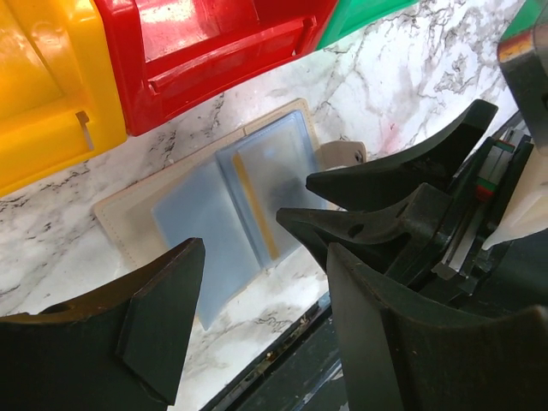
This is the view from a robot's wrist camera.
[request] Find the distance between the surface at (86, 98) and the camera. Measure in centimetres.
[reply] 11.6 cm
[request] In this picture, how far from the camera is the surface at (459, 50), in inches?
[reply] 14.4 in
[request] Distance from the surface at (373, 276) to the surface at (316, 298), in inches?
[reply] 8.3 in
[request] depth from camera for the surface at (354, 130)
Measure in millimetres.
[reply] 287 mm
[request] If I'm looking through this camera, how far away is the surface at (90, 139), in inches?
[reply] 5.2 in
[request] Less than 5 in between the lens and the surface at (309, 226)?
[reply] no
